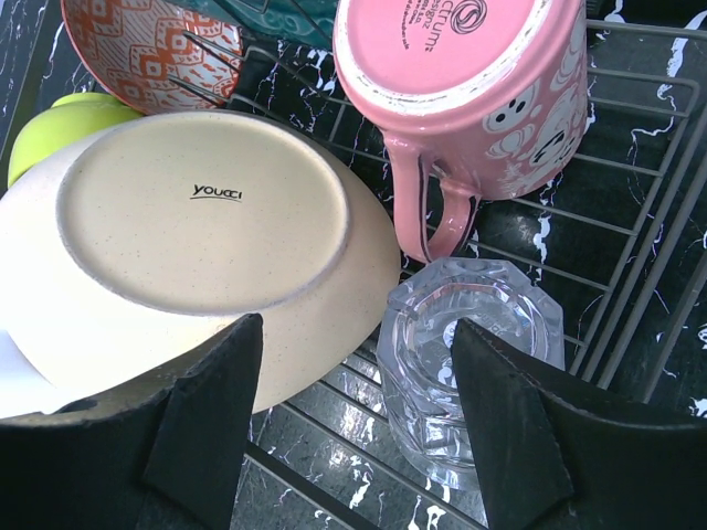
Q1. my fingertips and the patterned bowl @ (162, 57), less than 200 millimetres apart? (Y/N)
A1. N

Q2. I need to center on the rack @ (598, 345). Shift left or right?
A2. Right

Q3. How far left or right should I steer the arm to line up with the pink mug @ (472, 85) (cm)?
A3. 3.7 centimetres right

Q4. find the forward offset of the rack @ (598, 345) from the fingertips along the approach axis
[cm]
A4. Around 3.7 centimetres

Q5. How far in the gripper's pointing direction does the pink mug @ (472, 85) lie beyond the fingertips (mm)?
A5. Around 48 millimetres

